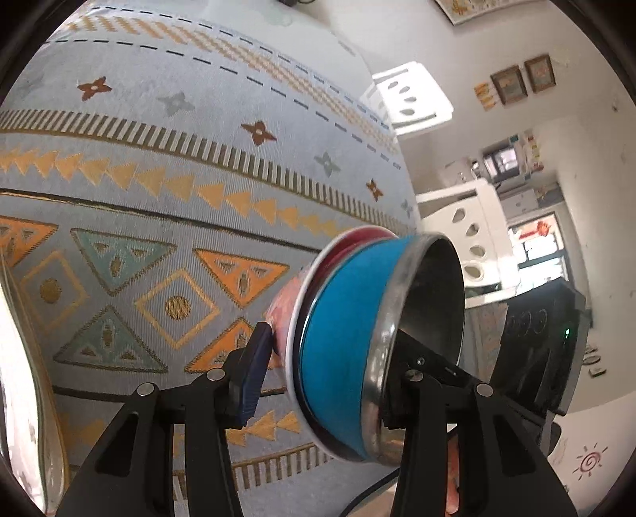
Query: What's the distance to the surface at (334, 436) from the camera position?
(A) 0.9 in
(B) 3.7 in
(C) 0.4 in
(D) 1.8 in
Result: (B) 3.7 in
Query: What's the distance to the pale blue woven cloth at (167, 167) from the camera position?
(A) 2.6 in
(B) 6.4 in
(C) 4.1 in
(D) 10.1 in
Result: (B) 6.4 in
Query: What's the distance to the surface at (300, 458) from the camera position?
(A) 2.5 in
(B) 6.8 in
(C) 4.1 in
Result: (B) 6.8 in
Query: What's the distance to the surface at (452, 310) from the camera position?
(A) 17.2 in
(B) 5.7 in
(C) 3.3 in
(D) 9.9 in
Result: (B) 5.7 in
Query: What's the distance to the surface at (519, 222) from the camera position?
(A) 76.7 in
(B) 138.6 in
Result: (B) 138.6 in
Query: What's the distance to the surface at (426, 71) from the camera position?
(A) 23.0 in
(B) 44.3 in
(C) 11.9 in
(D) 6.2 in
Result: (A) 23.0 in
